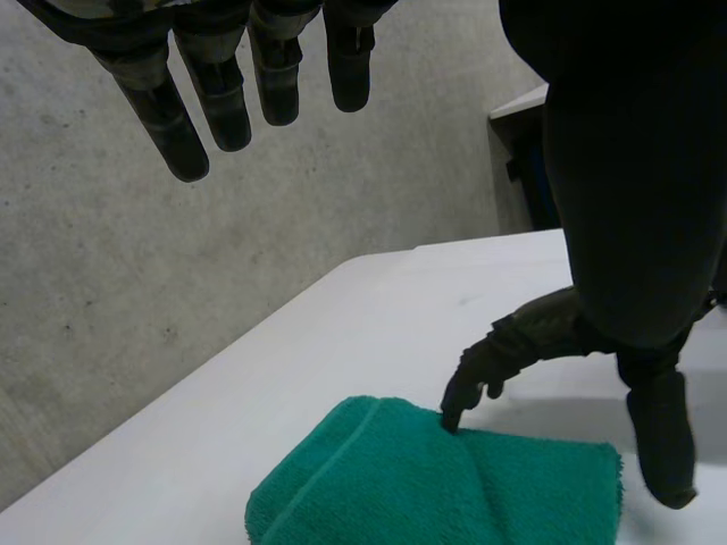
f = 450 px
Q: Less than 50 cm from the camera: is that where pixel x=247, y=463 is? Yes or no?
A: Yes.
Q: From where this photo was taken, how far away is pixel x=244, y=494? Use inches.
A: Maybe 15.3 in.
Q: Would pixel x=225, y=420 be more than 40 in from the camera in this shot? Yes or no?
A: No.
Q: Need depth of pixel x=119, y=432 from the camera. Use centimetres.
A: It's about 59.5 cm away.
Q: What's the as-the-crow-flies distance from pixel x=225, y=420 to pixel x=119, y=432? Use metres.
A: Just about 0.188 m.
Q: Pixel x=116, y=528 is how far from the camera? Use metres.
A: About 0.405 m.
